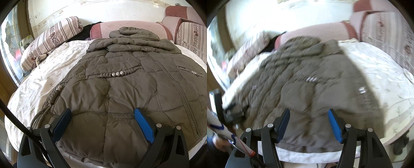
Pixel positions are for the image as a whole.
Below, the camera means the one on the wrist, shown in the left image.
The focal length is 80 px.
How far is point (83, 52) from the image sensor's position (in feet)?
1.469

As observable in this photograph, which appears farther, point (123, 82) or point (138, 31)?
point (138, 31)

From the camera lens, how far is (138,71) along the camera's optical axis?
166 millimetres

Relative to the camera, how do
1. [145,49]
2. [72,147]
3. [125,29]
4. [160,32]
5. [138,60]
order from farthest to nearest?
[160,32] → [125,29] → [145,49] → [138,60] → [72,147]

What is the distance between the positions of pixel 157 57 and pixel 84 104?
0.271 m

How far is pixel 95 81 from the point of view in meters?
0.153

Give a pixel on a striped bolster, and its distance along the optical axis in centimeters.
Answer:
[51,38], 49.7 centimeters

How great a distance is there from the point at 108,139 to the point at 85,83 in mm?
106

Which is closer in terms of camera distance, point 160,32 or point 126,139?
point 126,139

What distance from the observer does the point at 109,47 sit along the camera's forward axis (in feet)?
0.926

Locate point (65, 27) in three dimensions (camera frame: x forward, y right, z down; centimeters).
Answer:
(48.3, -32.2, -50.2)

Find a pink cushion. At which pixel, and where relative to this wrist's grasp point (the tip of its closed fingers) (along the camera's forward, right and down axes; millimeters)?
(120, 24), offset (375, 149, -556)

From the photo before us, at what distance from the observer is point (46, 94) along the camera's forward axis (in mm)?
164

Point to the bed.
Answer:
(42, 83)

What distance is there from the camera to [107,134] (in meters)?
0.084

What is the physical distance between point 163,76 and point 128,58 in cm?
11.9

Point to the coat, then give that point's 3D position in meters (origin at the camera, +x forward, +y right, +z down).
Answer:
(129, 84), at (0.143, 0.049, -0.004)

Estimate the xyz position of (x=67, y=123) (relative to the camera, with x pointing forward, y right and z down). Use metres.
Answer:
(0.090, -0.047, 0.049)

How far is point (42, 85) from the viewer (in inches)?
8.77

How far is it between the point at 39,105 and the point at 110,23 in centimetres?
73.4

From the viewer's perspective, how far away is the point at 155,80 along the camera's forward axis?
0.130 m
